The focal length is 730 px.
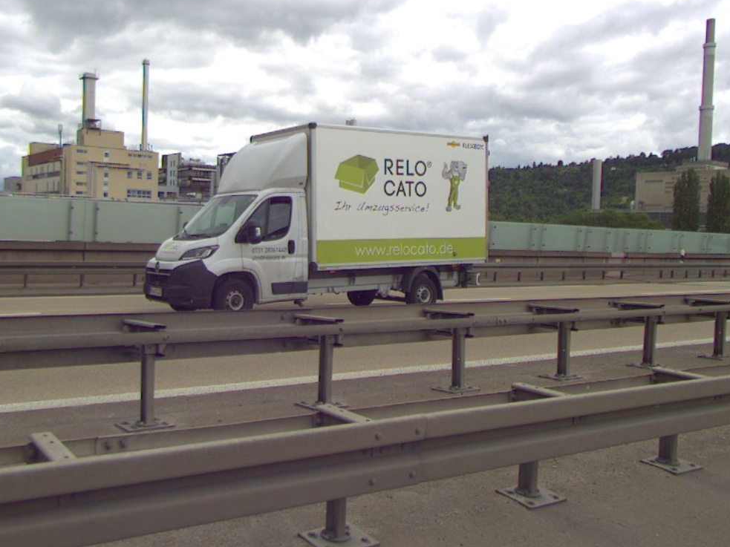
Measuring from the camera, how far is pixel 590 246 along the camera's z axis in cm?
3188

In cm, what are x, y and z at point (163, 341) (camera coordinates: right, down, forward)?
(-126, 41, 444)

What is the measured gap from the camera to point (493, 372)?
669 centimetres

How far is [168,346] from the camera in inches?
187

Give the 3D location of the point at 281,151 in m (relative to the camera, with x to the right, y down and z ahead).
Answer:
(-1.62, -2.26, 13.97)

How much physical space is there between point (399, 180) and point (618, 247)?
73.4ft

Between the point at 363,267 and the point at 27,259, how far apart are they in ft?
26.2

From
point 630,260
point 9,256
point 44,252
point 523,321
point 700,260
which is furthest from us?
point 700,260

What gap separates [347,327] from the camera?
5.38 meters

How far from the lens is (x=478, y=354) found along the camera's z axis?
8227 mm

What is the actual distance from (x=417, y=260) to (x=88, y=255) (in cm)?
801

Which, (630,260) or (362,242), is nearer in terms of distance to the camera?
(362,242)

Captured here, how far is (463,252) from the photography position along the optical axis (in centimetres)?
1463

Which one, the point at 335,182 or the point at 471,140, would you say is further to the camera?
the point at 471,140

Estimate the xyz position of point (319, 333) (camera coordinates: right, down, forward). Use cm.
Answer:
(-33, 41, 524)

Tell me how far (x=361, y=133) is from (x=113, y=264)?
7.67m

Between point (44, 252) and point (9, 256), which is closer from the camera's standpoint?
point (9, 256)

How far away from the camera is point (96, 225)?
717 inches

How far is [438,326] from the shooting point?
20.5ft

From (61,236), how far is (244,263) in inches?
314

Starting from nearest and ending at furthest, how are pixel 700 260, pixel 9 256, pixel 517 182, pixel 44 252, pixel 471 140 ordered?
pixel 9 256
pixel 471 140
pixel 517 182
pixel 44 252
pixel 700 260

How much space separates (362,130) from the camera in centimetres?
1283

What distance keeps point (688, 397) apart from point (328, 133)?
9.77 metres
